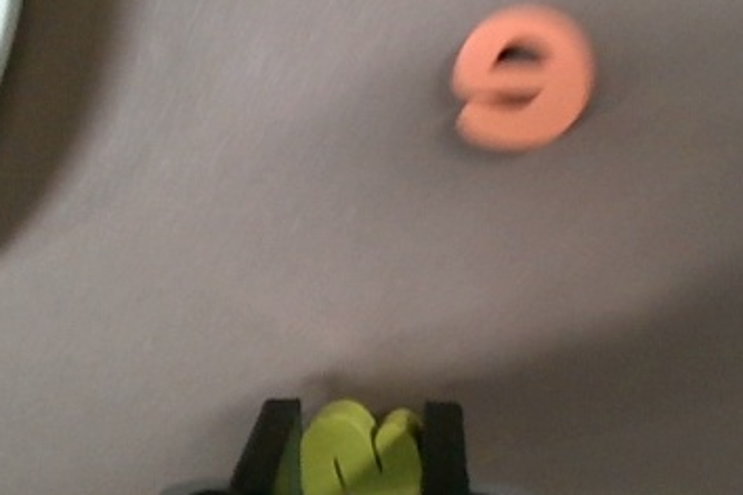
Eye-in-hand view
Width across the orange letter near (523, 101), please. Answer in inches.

Roughly 1.1 in.

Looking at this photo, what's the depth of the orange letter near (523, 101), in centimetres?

Looks like 15.8 cm.

